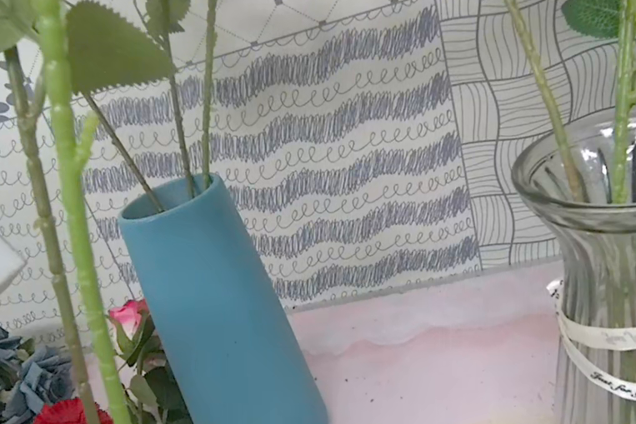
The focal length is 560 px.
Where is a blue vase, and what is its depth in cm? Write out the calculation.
Pixel: (235, 358)
Edge pixels: (167, 357), (282, 307)
Apparent span = √((282 - 167)² + (357 - 307)²) = 125 px
Actual span ≈ 8.5 cm
Distance = focal length · actual span / apparent span = 560 · 8.5 / 125 = 38.1 cm
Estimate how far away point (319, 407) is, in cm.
44.3
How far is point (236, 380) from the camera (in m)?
0.38
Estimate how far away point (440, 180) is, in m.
0.58
